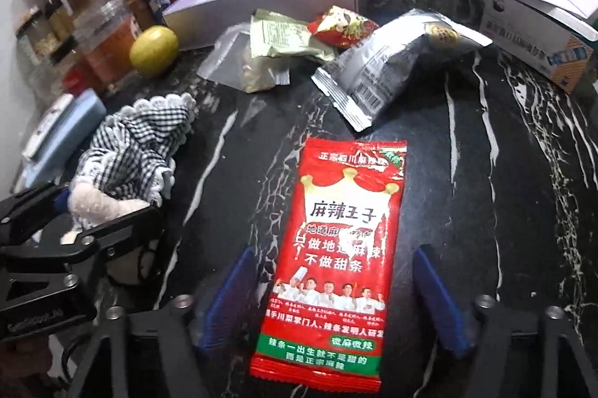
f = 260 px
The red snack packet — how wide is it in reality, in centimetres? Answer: 5.4
